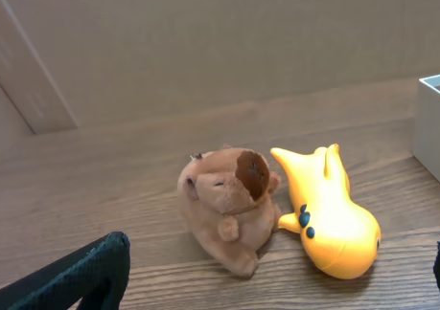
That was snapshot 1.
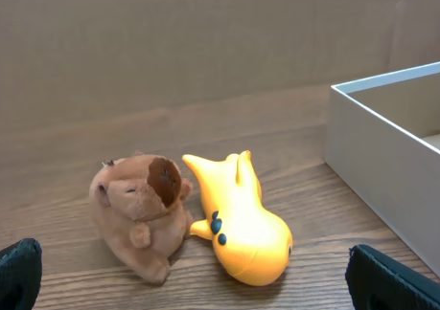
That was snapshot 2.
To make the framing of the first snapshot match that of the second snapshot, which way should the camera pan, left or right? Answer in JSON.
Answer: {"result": "right"}
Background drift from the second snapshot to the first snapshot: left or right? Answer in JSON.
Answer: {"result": "right"}
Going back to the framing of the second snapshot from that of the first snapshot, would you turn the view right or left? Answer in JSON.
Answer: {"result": "right"}
